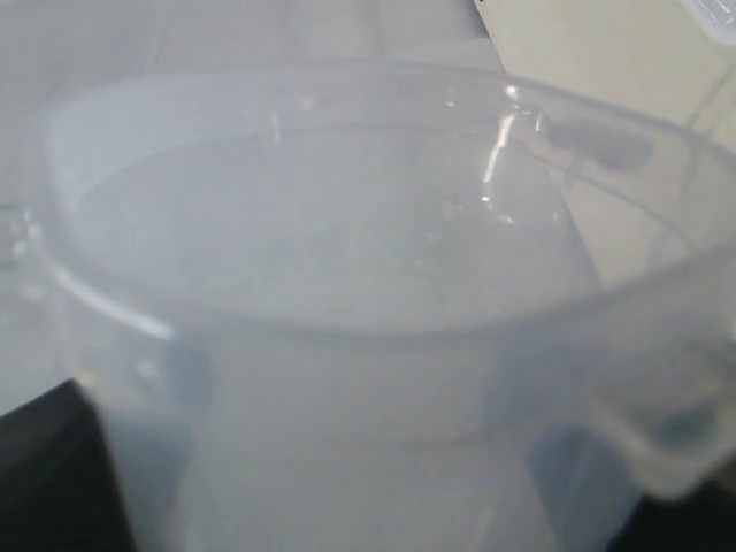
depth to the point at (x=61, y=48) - 65.5 centimeters
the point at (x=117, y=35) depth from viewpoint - 66.9 centimeters
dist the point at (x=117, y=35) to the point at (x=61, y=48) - 6.4 centimeters
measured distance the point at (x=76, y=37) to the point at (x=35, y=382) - 41.7 centimeters
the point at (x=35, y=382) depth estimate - 46.6 centimeters
